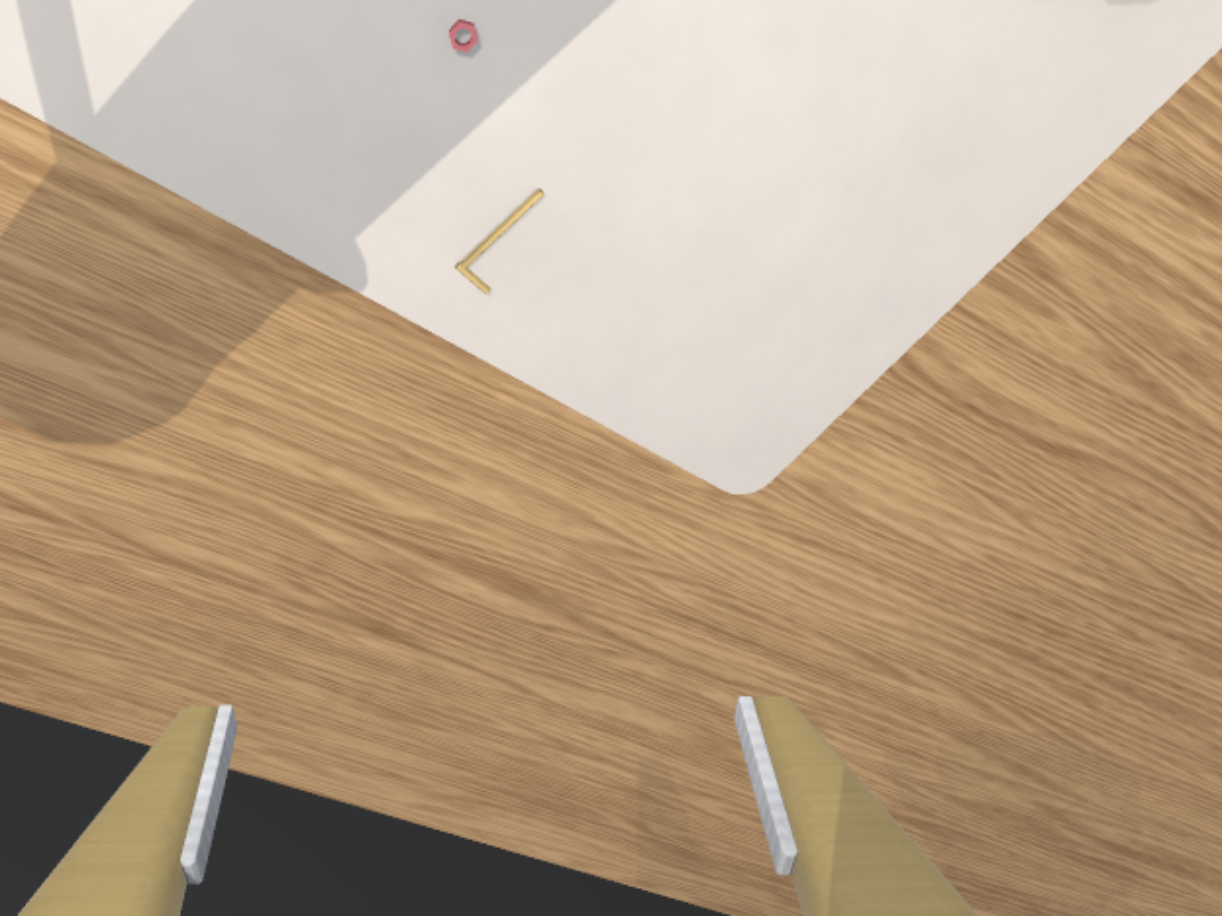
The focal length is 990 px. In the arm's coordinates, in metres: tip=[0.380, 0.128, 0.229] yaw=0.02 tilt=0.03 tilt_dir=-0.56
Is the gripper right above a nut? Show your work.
Nut: at (459, 26)
Where the gripper would land: (455, 72)
Error right in the image ≈ 0.002 m
Error up in the image ≈ 0.018 m
Image right, in the arm's axes = (cos(yaw), sin(yaw)) = (cos(0.02), sin(0.02)) = (1.000, 0.020)
Image up, in the arm's axes = (-sin(yaw), cos(yaw)) = (-0.020, 1.000)
Move = error right × image right + error up × image up = 0.002 × (1.000, 0.020) + 0.018 × (-0.020, 1.000) = (0.002, 0.018) m
Target = tip + move = (0.380, 0.128) + (0.002, 0.018) = (0.382, 0.146) m
Distance to move = √(0.002² + 0.018²) = 0.018 m
Lined up (within 0.02 m)? 0.018 < 0.02, so yes
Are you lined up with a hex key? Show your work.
Hex key: at (491, 240)
Where the gripper would land: (455, 72)
Error right in the image ≈ 0.013 m
Error up in the image ≈ -0.067 m
Image right, in the arm's axes = (cos(yaw), sin(yaw)) = (cos(0.02), sin(0.02)) = (1.000, 0.020)
Image up, in the arm's axes = (-sin(yaw), cos(yaw)) = (-0.020, 1.000)
Move = error right × image right + error up × image up = 0.013 × (1.000, 0.020) + (-0.067) × (-0.020, 1.000) = (0.014, -0.067) m
Target = tip + move = (0.380, 0.128) + (0.014, -0.067) = (0.394, 0.061) m
Distance to move = √(0.014² + (-0.067)²) = 0.068 m
Lined up (within 0.02 m)? 0.068 ≥ 0.02, so no
